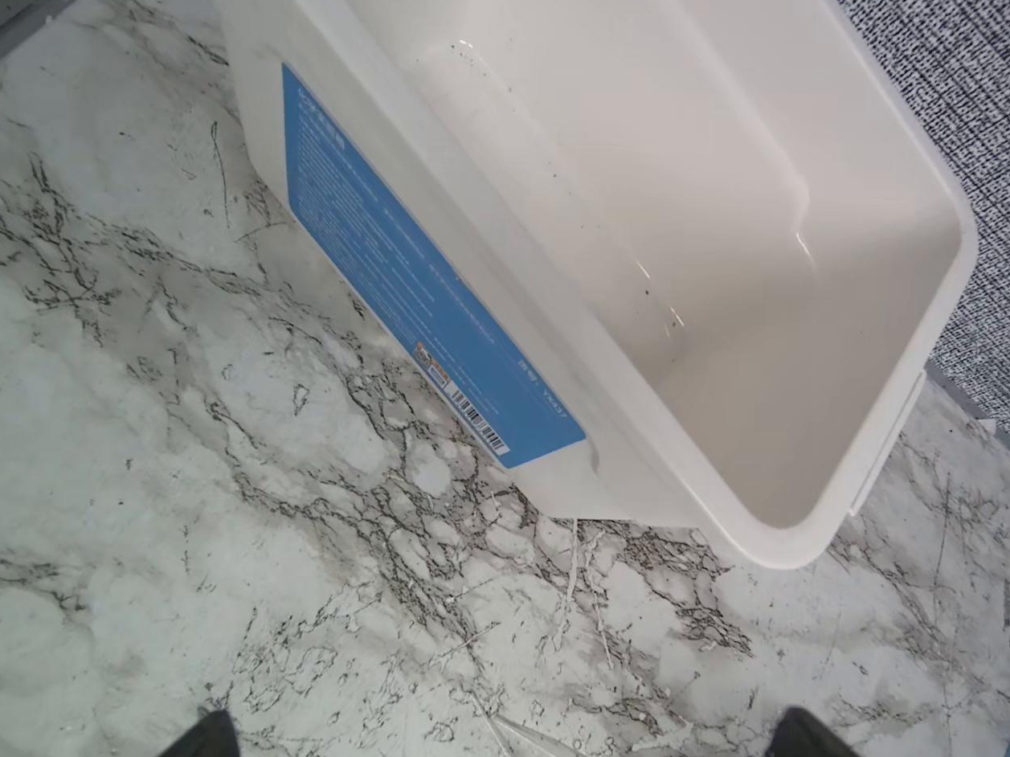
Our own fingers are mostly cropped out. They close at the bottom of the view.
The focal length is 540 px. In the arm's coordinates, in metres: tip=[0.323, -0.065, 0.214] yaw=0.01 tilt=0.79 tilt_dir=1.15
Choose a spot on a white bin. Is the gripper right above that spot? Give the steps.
White bin: pixel (615, 162)
Going straight down, the gripper lands at: (341, 630)
Offset right in the image ≈ 0.158 m
Offset up in the image ≈ 0.280 m
Image right, in the arm's axes = (cos(yaw), sin(yaw)) = (cos(0.01), sin(0.01)) = (1.000, 0.010)
Image up, in the arm's axes = (-sin(yaw), cos(yaw)) = (-0.010, 1.000)
Move = offset right × image right + offset up × image up = 0.158 × (1.000, 0.010) + 0.280 × (-0.010, 1.000) = (0.155, 0.282) m
New position = tip + move = (0.323, -0.065) + (0.155, 0.282) = (0.478, 0.217) m
Length of the move = √(0.155² + 0.282²) = 0.322 m
Lined up (within 0.02 m)? 0.322 ≥ 0.02, so no
